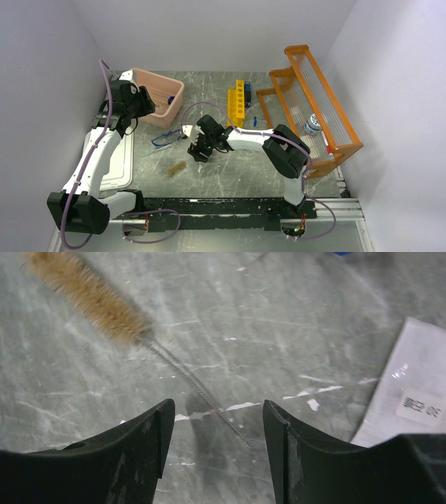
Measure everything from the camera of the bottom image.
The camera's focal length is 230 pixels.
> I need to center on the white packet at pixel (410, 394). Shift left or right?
Confirmed: right.
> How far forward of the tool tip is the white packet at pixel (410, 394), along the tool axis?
The white packet at pixel (410, 394) is 0.7 centimetres ahead.
